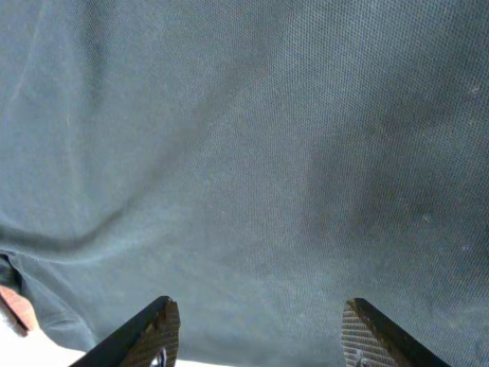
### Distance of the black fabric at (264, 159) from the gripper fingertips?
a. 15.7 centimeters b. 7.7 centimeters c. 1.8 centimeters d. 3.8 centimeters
b. 7.7 centimeters

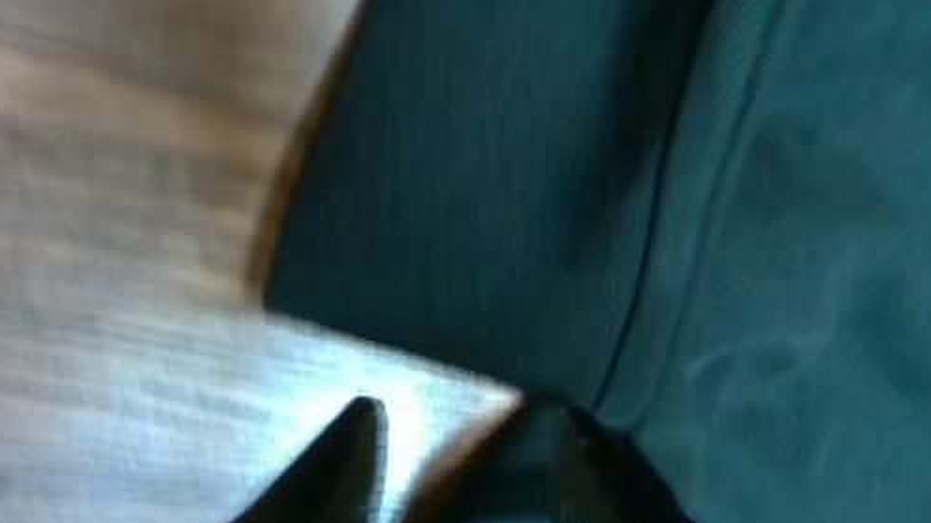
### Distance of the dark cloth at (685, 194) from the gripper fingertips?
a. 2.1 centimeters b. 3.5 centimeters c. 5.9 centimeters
c. 5.9 centimeters

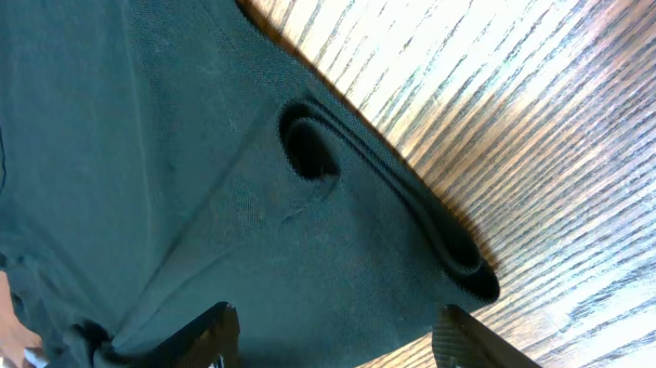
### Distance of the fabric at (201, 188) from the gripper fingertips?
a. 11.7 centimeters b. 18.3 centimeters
a. 11.7 centimeters

